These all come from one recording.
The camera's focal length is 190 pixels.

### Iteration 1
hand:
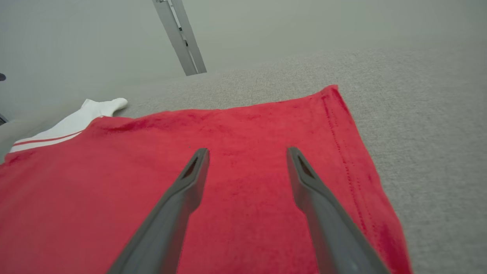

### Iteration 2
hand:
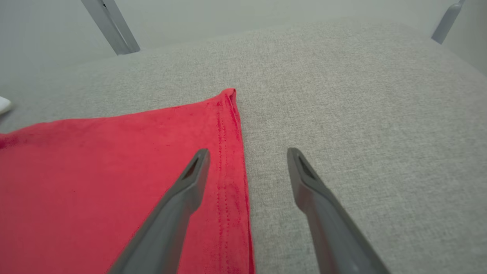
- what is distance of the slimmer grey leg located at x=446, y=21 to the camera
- ~58.4 cm
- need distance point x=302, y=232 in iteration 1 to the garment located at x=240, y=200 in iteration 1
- ~4.2 cm
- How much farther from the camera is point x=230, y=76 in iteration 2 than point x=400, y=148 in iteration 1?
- 6.4 cm
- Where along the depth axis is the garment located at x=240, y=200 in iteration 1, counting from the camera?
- ~12.9 cm
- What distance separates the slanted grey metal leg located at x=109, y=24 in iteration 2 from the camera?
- ~50.6 cm
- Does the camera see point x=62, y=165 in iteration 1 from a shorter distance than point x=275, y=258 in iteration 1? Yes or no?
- no
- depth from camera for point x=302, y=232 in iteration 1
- ~10.8 cm
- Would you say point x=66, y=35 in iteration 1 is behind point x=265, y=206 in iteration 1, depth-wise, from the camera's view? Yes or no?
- yes
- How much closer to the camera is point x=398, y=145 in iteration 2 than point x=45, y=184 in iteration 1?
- 5.1 cm
